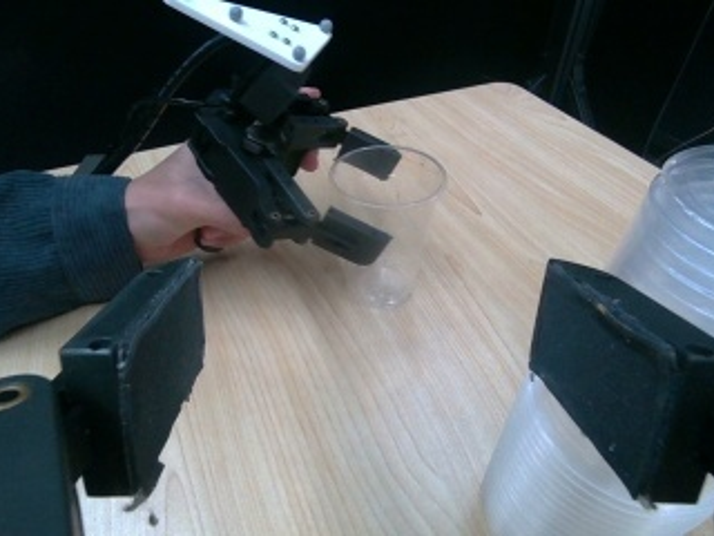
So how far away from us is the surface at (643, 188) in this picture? 456 millimetres
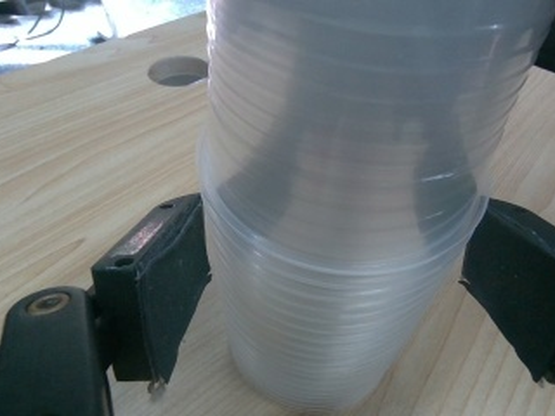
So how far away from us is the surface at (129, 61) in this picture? 323 millimetres
